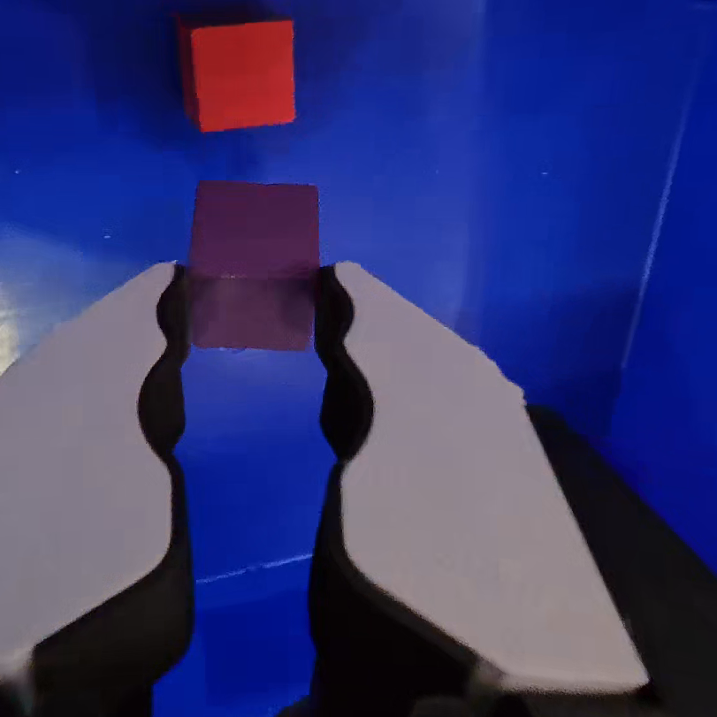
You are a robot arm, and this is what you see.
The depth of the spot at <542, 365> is 24.4 cm.
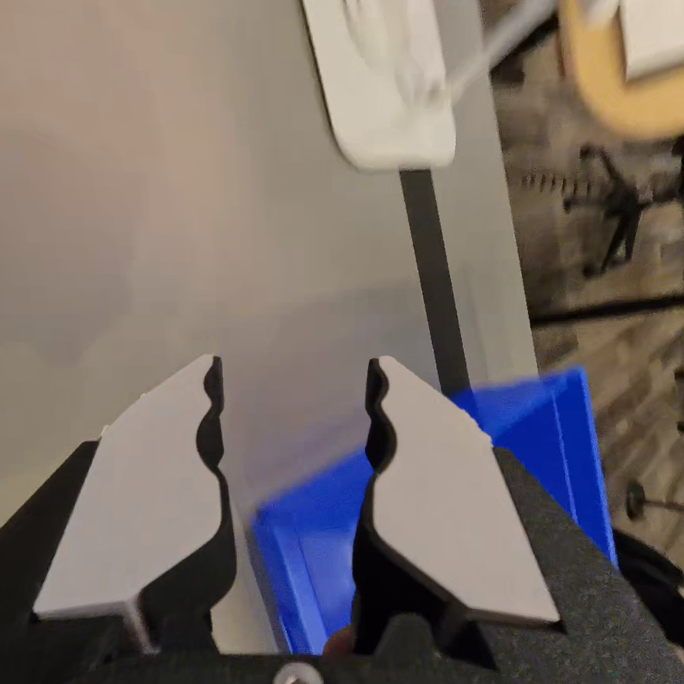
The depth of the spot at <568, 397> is 39.3 cm.
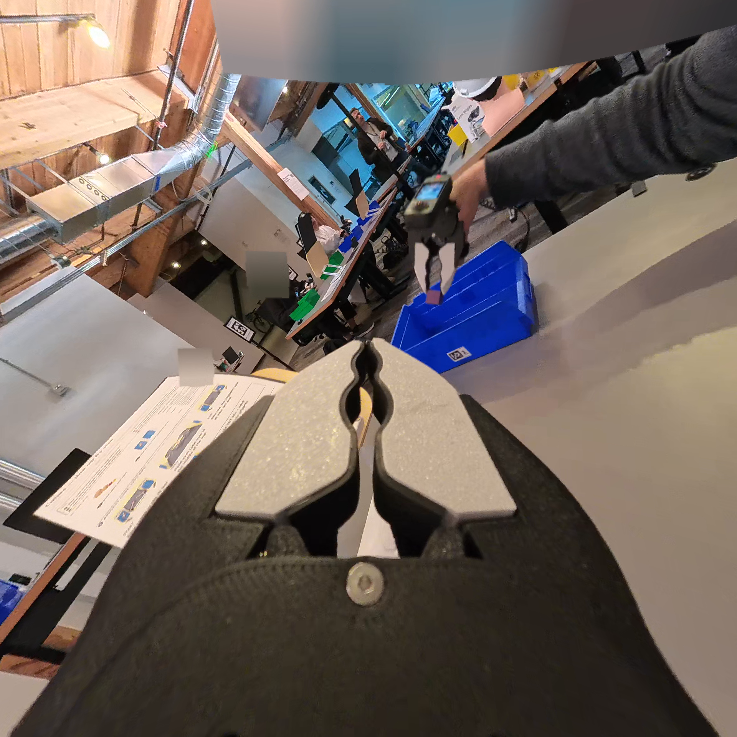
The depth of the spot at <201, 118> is 356.8 cm.
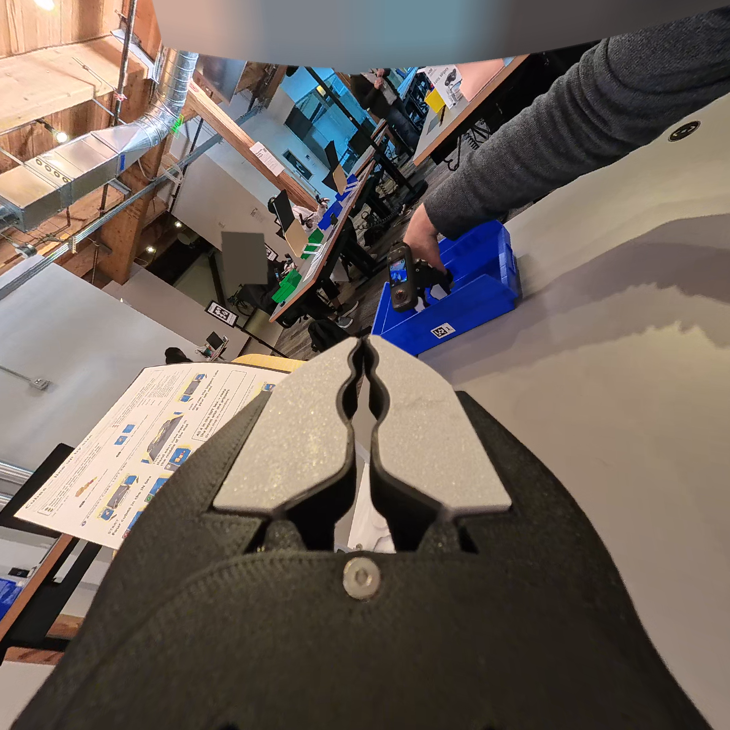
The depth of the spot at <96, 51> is 304.3 cm.
